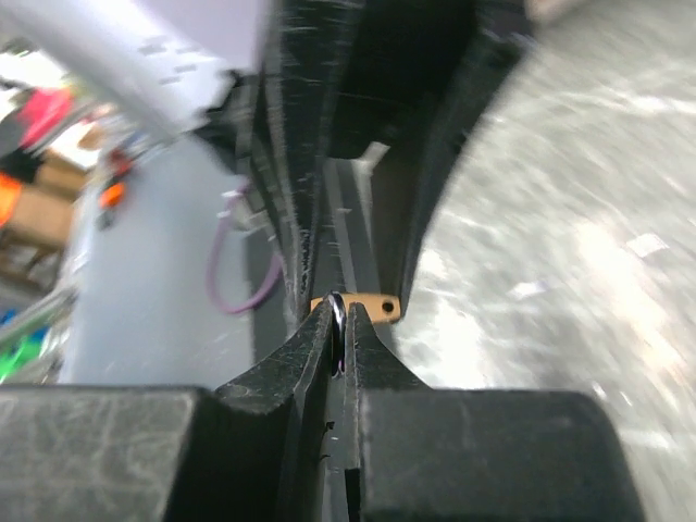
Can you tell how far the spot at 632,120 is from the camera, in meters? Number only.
0.346
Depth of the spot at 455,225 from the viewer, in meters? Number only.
0.392
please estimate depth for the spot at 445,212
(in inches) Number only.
15.9
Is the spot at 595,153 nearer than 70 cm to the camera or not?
yes
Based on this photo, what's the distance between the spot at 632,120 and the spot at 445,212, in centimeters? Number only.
16.8
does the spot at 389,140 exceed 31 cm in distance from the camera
no
